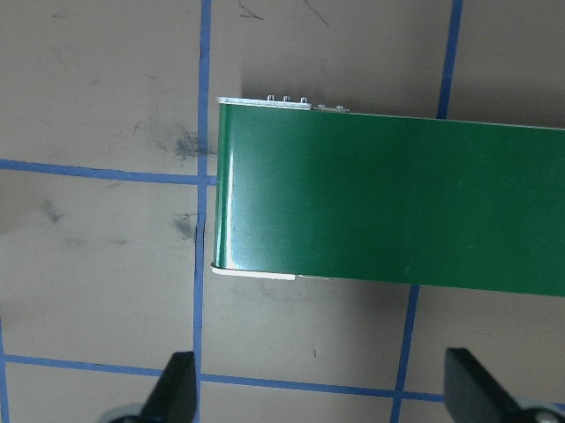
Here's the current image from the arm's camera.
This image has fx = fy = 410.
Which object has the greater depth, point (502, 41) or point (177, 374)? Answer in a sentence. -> Point (502, 41) is further away.
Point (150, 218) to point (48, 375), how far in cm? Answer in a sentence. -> I get 24.4 cm.
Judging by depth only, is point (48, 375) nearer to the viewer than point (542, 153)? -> Nope
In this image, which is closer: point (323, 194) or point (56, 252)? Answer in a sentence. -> Point (323, 194) is the nearer one.
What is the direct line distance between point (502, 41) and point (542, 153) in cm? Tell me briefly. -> Roughly 12.6 cm in a straight line.
